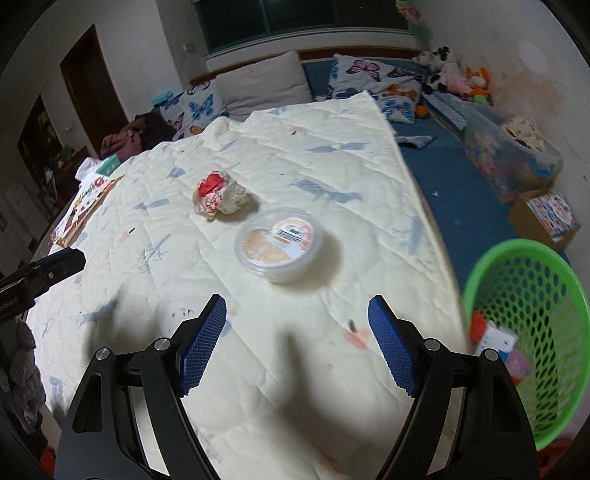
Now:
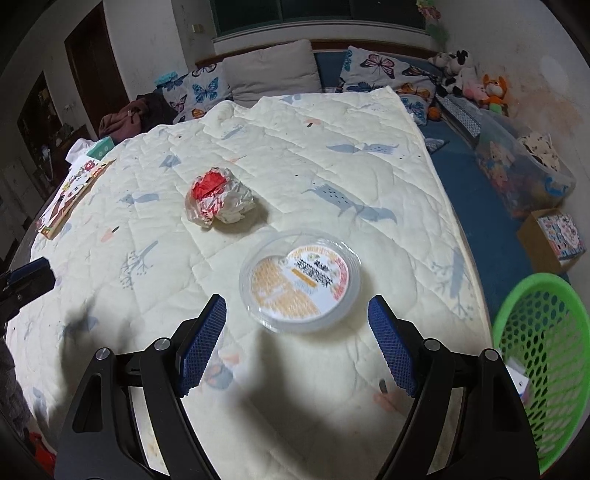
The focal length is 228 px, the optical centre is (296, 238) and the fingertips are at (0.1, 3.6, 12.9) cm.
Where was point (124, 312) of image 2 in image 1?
[143, 291]
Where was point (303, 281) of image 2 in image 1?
[280, 241]
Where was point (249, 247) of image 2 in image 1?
[243, 229]
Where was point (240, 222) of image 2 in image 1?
[237, 212]
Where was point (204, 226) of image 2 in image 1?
[209, 217]
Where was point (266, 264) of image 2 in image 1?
[255, 234]
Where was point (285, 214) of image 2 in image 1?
[272, 204]
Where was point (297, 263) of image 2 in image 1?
[278, 232]
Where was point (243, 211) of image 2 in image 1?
[238, 203]
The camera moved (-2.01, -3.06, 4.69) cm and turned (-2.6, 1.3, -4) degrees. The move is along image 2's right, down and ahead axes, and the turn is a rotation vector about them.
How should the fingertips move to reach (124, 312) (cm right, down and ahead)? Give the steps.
Same point in image 1: (143, 291)
Lens distortion: too large to triangulate
Depth by eye ≈ 15.5 cm
Right of the camera ≈ -15.7 cm
Down from the camera ≈ 6.8 cm
From the fingertips = (right, down, depth) - fingertips = (-15.7, 6.8, 15.5) - (0.1, 3.6, 12.9) = (-15.8, 3.2, 2.6) cm
If I closed now, would that point be between the fingertips? no
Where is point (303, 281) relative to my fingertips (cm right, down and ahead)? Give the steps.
Same point in image 1: (280, 241)
Lens distortion: small
Corrected for the turn = (280, 241) rotated by (2.6, -1.3, 4) degrees = (275, 229)
Parallax in y = 229 - 281 = -52 px
Pixels from centre = 229 - 238 = -9 px
Depth = (focal length * move down - pixels from centre * move ahead) / parallax = (228 * (-3.06) - (-9) * 4.69) / (-52) = (-697.68 - (-42.21)) / (-52) = -655.47 / (-52) = 12.6 cm
Right of the camera = (x - centre x) * depth / focal length = (303 - 296) * 12.6 / 228 = 0.4 cm
Down from the camera = (y - centre y) * depth / focal length = (281 - 238) * 12.6 / 228 = 2.4 cm
From the fingertips = (right, down, depth) - fingertips = (0.4, 2.4, 12.6) - (0.1, 3.6, 12.9) = (0.3, -1.2, -0.3) cm
If I closed now, would that point be between the fingertips? maybe
